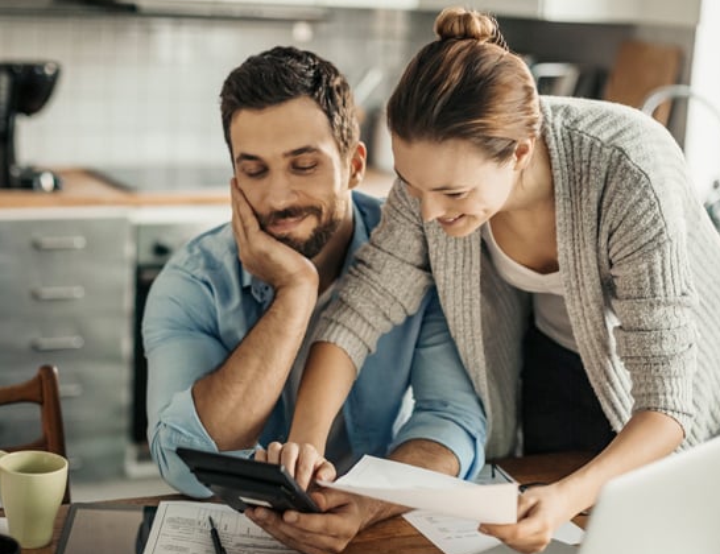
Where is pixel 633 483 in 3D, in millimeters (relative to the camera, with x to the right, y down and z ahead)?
(250, 188, 1063)

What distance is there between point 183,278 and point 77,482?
6.18ft

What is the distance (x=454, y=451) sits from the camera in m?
1.71

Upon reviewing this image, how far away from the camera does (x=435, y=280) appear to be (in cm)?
181

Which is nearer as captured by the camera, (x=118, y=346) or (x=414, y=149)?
(x=414, y=149)

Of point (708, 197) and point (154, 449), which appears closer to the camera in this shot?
point (154, 449)

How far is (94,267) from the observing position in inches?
132

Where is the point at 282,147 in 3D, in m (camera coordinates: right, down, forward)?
(-0.12, -0.20, 1.80)

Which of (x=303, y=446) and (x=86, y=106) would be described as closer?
(x=303, y=446)

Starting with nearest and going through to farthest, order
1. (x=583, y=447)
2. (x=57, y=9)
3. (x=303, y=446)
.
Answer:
(x=303, y=446)
(x=583, y=447)
(x=57, y=9)

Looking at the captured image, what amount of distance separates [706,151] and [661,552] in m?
2.59

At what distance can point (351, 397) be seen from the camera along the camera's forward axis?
1.91m

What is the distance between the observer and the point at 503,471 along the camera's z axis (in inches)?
68.1

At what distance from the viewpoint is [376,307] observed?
1780 mm

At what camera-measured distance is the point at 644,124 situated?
67.0 inches

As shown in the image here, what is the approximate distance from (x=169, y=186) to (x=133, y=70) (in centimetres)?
54

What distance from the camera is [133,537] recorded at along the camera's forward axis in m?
1.45

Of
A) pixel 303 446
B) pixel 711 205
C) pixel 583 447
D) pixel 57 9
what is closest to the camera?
pixel 303 446

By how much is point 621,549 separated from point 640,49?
2946 millimetres

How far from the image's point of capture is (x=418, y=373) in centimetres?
189

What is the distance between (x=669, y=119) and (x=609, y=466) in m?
2.43

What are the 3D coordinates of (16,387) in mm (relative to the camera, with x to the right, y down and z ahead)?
(-534, 171, 1792)

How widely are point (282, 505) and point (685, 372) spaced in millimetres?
572
